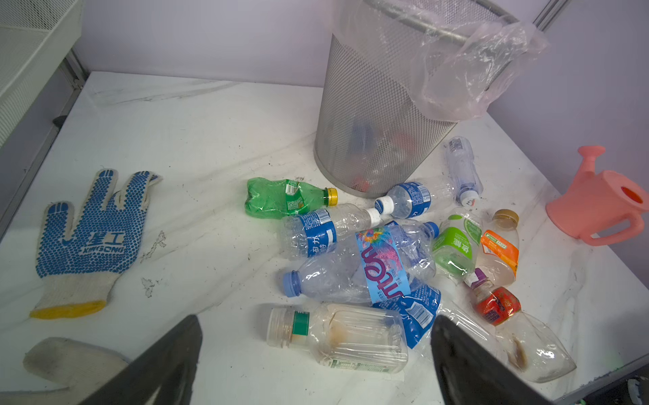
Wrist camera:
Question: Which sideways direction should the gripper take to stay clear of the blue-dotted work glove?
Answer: Right

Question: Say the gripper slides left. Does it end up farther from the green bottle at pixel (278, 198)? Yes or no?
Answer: No

